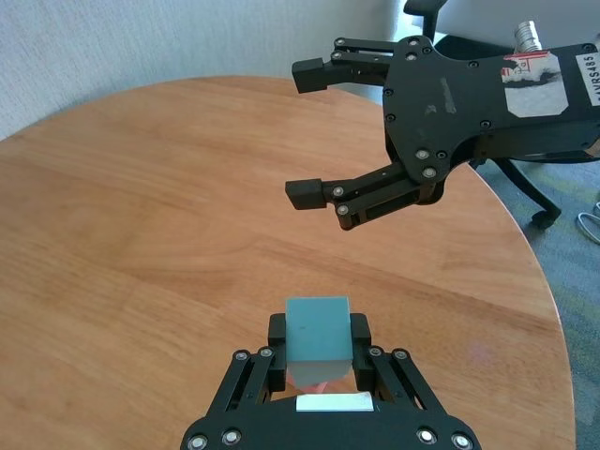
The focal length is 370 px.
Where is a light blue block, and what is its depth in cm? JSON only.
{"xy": [317, 321], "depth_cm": 16.4}
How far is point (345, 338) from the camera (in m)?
0.158
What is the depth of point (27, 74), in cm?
41.3
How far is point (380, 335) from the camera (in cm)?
26.0
